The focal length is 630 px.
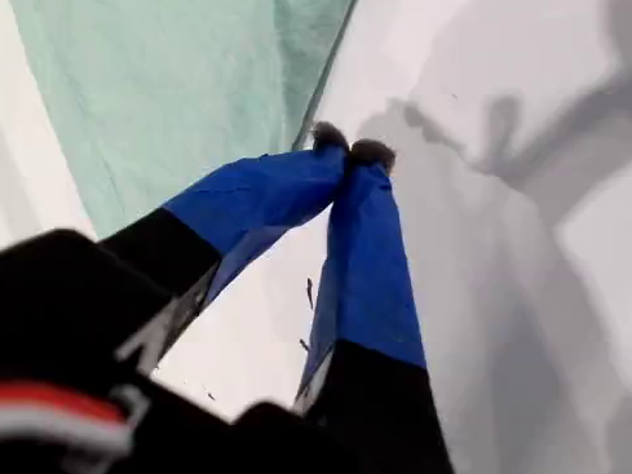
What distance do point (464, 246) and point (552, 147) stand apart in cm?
4.1

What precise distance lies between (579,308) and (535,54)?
0.070 meters

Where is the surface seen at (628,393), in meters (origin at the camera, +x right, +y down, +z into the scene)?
(0.083, 0.041, 0.167)

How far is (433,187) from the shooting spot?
0.649 ft

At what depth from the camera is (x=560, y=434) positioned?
183mm

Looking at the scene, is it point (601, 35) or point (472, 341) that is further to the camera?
point (472, 341)

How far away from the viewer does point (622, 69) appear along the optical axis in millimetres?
151

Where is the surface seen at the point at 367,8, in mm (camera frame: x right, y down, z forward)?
(17, -74, 203)

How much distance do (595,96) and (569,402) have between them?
85mm

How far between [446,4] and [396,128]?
41 millimetres

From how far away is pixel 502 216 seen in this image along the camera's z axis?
0.183 metres

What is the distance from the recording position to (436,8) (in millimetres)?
184

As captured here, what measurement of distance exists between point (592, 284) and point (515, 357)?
0.034 meters

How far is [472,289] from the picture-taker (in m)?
0.195

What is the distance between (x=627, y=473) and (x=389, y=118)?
12.4 centimetres

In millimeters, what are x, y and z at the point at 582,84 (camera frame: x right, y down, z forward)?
(68, -39, 159)

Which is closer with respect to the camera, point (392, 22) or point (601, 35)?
point (601, 35)

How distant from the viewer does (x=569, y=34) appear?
159mm

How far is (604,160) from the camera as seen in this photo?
0.159 m

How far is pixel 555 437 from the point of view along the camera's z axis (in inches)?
7.27

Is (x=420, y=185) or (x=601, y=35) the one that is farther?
(x=420, y=185)
